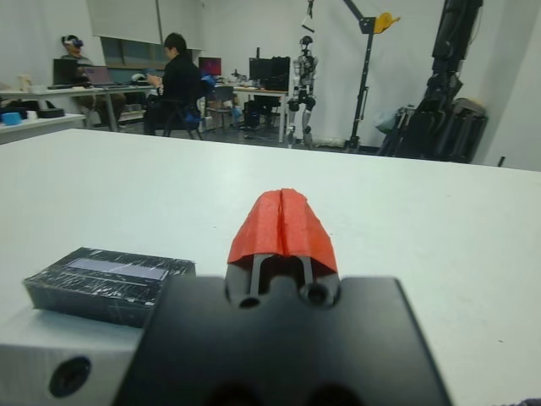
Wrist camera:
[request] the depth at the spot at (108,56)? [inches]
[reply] Its depth is about 123.4 inches.
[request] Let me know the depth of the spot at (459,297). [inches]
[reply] 9.1 inches, roughly.
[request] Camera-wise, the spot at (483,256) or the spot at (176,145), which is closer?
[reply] Pretty sure it's the spot at (483,256).
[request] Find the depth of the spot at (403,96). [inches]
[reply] I'd estimate 115.2 inches.
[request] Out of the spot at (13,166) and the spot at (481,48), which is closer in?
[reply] The spot at (13,166) is nearer the lens.
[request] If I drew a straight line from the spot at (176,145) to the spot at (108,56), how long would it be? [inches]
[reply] Roughly 143.8 inches in a straight line.
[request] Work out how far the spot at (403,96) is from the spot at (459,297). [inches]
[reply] Roughly 131.6 inches in a straight line.
